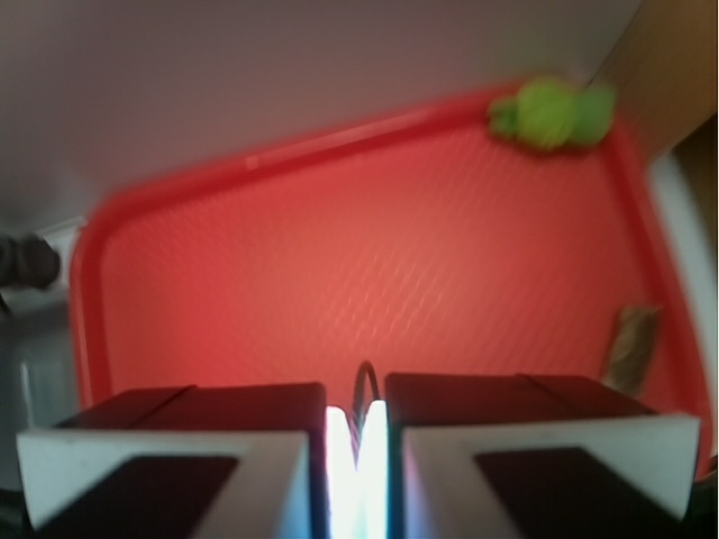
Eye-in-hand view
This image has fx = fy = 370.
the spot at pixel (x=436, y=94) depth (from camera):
24.0 cm.
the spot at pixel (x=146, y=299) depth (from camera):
26.5 cm.
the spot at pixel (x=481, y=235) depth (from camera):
24.4 cm.
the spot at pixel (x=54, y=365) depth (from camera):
27.4 cm.
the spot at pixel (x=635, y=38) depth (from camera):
18.5 cm.
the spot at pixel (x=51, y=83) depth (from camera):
17.9 cm.
